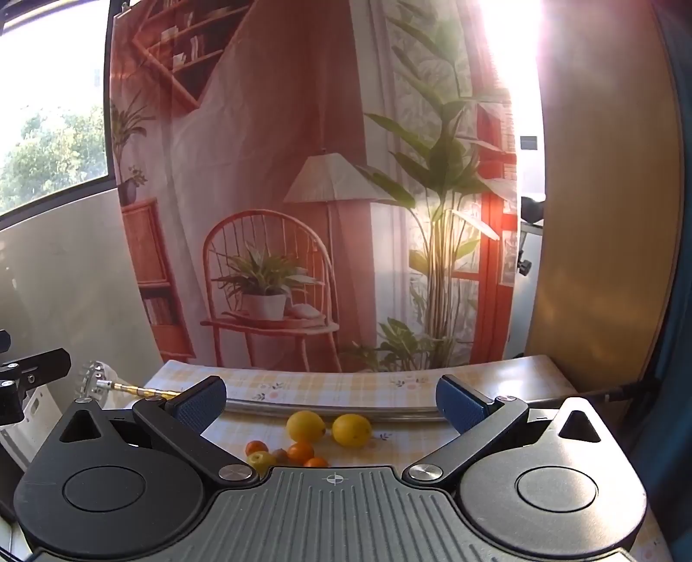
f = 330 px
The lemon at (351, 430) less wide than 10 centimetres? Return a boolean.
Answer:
true
